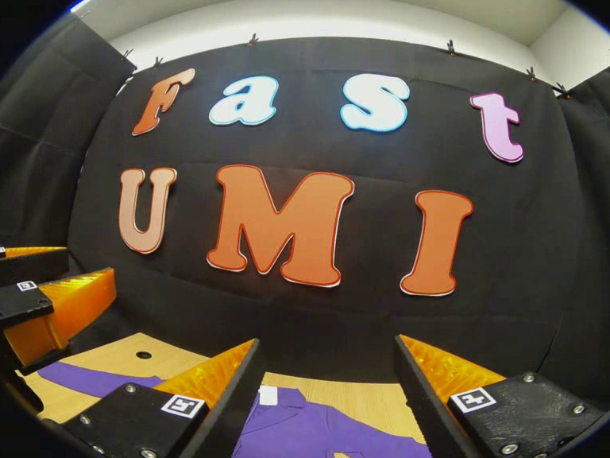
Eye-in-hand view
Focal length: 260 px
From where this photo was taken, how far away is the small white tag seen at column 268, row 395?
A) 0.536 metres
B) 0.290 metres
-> A
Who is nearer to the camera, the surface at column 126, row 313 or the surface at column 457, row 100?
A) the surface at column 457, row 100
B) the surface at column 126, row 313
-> A
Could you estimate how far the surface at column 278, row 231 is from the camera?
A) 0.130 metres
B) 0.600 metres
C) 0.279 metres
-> B
